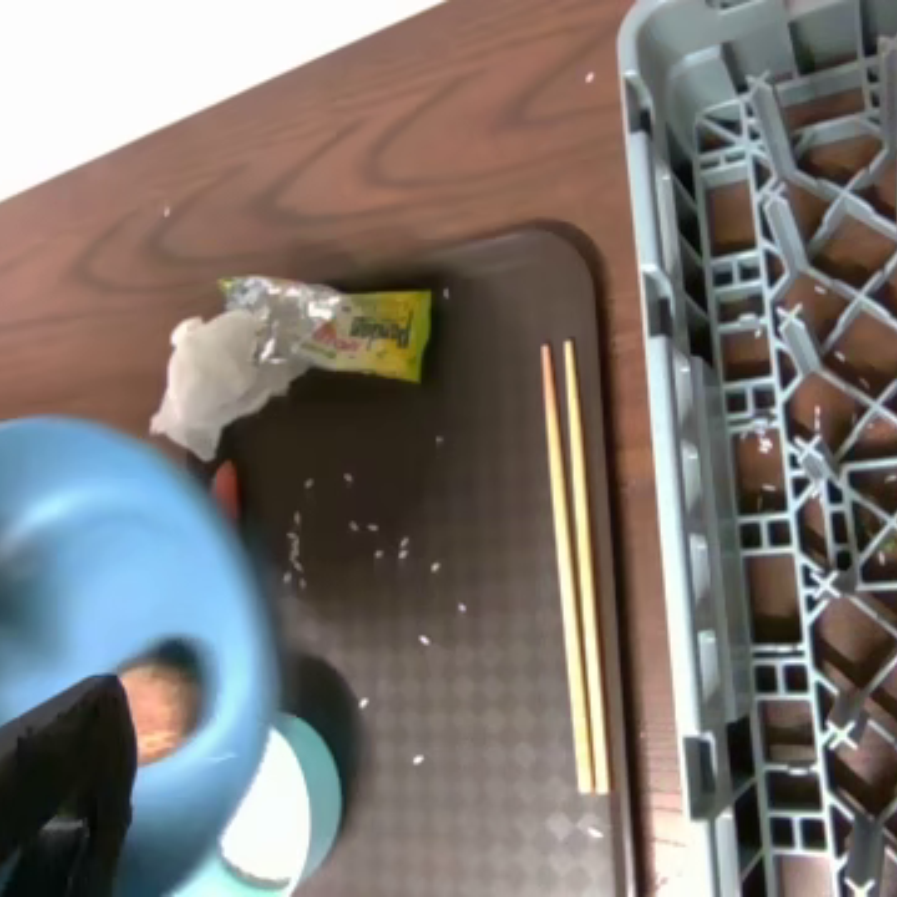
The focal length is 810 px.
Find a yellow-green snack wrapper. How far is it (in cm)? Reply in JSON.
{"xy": [372, 337], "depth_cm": 51.0}
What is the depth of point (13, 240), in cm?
71.0
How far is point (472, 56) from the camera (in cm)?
52.5
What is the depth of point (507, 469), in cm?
46.3
